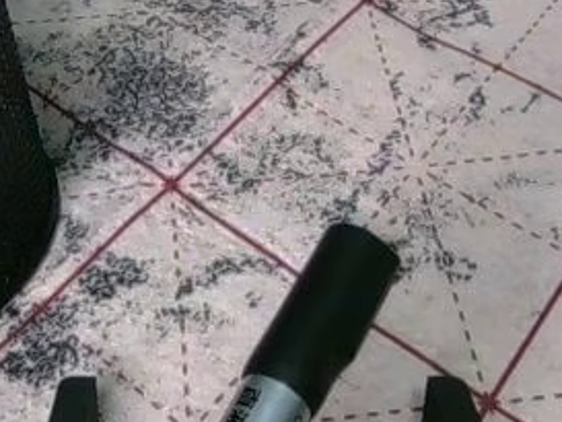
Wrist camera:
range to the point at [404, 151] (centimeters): 23.9
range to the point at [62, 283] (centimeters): 20.8
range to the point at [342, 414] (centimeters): 19.2
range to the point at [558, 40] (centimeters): 27.0
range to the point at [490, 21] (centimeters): 27.4
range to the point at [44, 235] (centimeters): 21.1
